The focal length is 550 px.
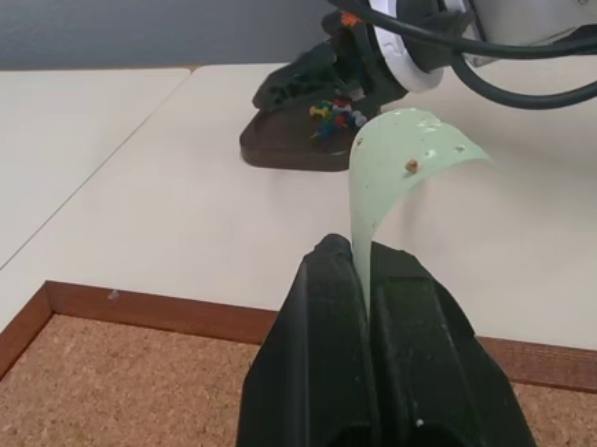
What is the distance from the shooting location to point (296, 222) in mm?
313

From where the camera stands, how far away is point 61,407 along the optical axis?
8.38 inches

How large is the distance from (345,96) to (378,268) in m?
0.251

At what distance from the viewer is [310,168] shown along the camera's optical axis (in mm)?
356

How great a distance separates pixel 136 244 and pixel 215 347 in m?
0.115

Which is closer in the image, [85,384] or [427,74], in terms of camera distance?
[85,384]

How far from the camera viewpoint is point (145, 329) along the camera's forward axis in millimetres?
241

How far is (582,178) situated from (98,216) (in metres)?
0.292

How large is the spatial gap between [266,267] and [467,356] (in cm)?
22.0

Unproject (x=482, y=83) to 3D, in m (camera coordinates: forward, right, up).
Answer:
(0.260, 0.089, 0.068)

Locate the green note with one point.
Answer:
(394, 164)

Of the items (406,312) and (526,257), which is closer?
(406,312)

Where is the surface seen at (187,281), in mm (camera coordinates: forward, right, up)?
(284, -57, -30)

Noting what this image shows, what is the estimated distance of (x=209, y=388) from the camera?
211 mm

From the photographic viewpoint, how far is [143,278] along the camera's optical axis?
11.42 inches

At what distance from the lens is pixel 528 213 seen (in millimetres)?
284

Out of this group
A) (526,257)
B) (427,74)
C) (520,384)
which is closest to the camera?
(520,384)

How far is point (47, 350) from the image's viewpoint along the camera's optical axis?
23.9 centimetres
